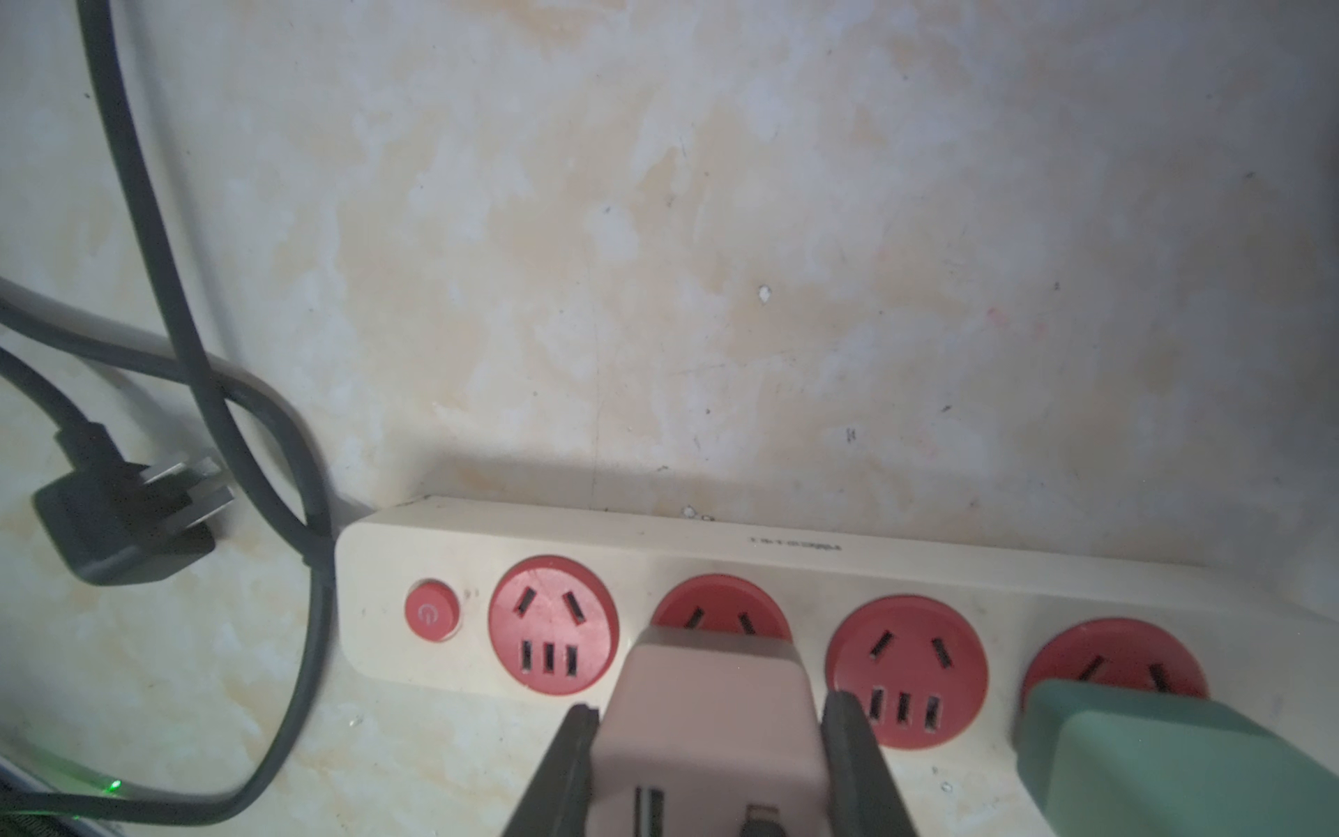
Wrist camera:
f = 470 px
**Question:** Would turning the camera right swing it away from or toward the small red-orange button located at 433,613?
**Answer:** away from

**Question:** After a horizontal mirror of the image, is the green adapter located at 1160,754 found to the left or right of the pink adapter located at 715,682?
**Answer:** left

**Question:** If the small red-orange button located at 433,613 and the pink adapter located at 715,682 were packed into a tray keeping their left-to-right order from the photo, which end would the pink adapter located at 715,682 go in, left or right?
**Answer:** right

